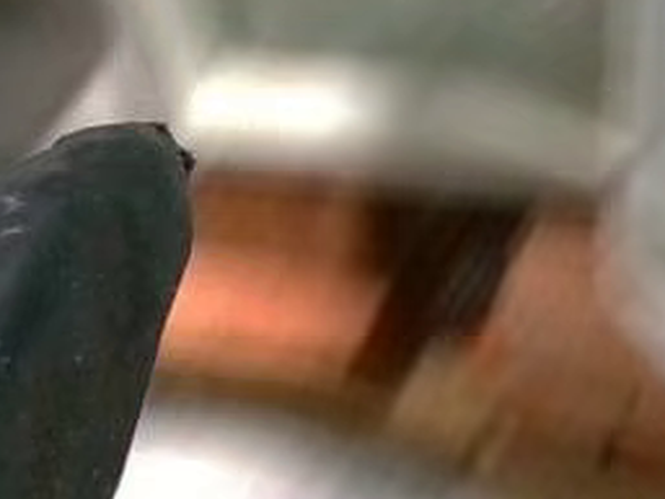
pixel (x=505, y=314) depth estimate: 0.781m
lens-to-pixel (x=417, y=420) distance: 0.908m
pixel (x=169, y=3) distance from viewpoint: 0.808m
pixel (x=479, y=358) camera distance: 0.942m
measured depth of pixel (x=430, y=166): 0.821m
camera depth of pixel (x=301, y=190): 0.901m
